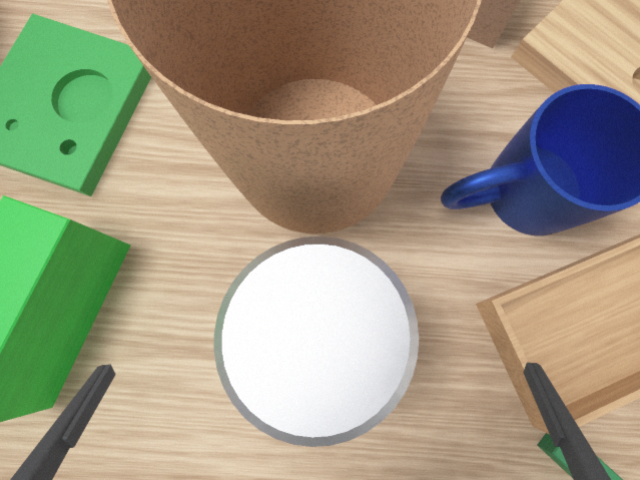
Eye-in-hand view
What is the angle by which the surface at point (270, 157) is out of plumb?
1°
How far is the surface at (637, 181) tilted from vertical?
1°
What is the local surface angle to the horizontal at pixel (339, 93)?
0°
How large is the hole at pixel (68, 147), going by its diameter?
11 mm
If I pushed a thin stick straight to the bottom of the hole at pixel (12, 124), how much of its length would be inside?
3 mm
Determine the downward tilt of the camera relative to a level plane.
78°
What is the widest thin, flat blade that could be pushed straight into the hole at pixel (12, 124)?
8 mm
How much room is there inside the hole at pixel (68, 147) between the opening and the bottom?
9 mm
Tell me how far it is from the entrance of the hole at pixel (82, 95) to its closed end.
7 mm
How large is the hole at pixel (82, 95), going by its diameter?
39 mm
